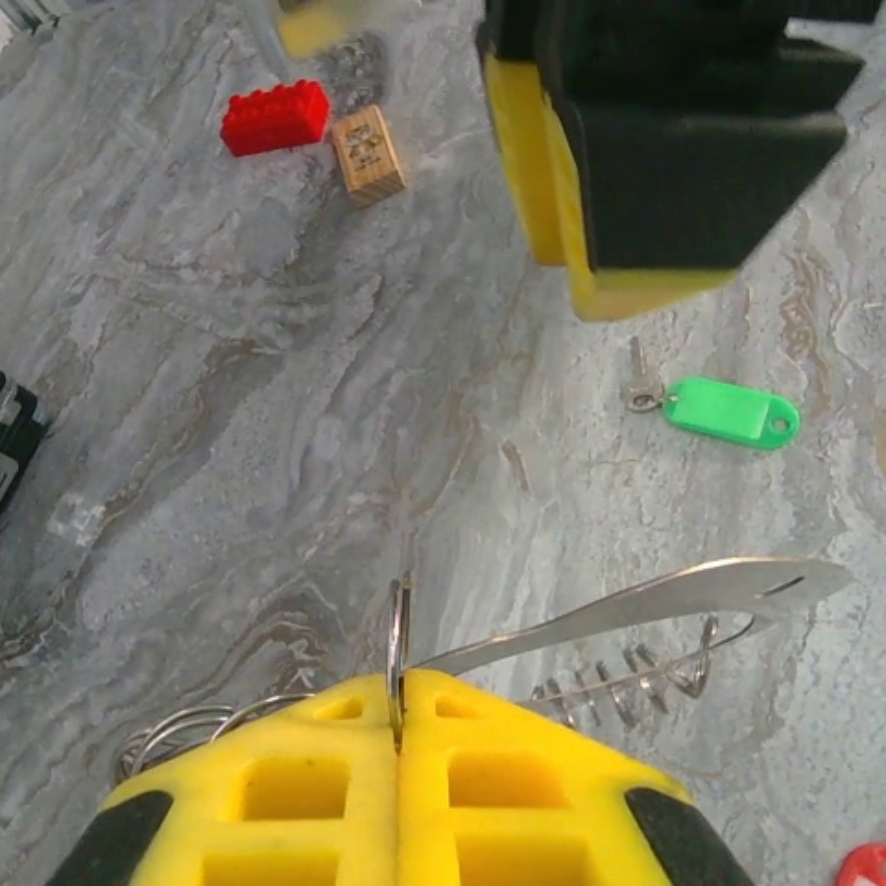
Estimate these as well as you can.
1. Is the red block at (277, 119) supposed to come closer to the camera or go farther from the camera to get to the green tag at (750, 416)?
closer
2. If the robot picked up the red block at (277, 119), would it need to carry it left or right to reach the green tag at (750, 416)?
right
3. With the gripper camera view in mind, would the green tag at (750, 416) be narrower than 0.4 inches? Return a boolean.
false
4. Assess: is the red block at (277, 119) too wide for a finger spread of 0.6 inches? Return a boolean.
true
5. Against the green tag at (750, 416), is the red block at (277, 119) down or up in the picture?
up
